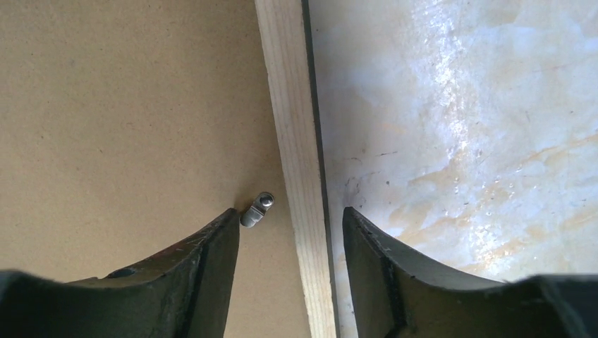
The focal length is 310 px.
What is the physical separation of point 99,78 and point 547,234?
0.720ft

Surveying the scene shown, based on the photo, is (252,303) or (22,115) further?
(252,303)

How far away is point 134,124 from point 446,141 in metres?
0.139

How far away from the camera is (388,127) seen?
13.2 centimetres

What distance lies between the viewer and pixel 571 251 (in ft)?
0.486

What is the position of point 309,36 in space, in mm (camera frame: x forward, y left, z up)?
(117, -4, 52)

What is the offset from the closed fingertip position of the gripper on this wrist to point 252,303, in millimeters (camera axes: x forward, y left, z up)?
(30, 23, -58)

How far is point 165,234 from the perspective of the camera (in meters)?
0.163

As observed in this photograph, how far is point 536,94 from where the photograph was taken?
0.118 metres

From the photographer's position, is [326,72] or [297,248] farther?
[297,248]

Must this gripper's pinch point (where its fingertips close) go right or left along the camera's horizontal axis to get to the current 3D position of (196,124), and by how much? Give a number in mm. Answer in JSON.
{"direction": "left", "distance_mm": 42}

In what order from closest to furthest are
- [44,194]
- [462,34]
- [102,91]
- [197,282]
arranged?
[197,282] < [462,34] < [102,91] < [44,194]

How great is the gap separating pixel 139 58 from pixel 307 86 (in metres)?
0.071

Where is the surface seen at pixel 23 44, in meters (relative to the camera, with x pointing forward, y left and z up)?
(0.129, 0.118, 0.054)

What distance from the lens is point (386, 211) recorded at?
151mm

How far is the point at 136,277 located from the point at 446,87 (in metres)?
0.124

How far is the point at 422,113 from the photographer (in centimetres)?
12.7

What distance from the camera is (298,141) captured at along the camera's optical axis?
13.1cm

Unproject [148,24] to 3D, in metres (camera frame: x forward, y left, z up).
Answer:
(0.120, 0.060, 0.058)

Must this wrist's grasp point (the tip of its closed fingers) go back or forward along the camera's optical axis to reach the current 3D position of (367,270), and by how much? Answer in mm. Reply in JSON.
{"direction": "back", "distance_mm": 55}

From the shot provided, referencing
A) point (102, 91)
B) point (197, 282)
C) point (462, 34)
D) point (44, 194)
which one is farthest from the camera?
point (44, 194)

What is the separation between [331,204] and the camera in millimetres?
153

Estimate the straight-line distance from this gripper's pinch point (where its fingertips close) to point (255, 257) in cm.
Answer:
3.5

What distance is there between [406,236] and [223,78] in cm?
11.7

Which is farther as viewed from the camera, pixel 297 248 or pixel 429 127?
pixel 297 248

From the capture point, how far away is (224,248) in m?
0.109

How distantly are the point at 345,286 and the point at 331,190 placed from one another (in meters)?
0.059
